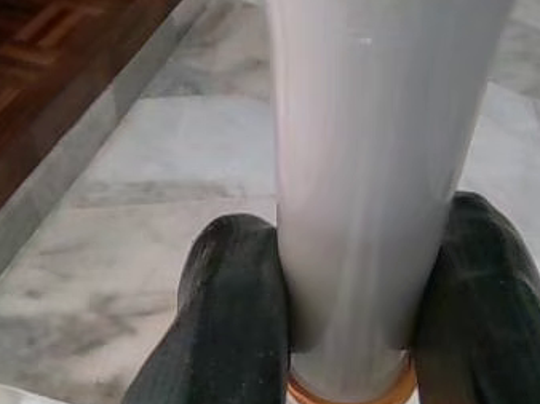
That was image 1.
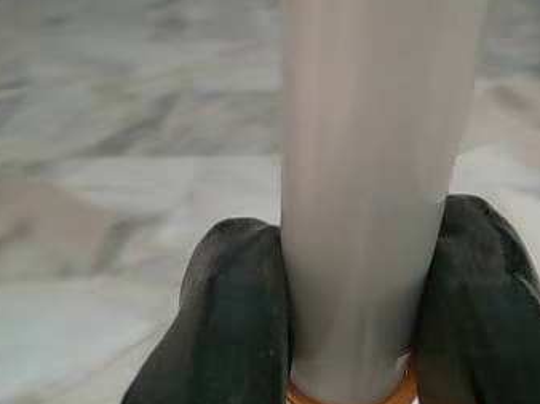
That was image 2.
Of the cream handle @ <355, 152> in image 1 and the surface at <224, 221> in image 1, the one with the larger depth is the surface at <224, 221> in image 1.
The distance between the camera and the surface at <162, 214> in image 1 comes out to 108.5 cm.
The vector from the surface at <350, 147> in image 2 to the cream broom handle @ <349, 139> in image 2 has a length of 0.1 cm.
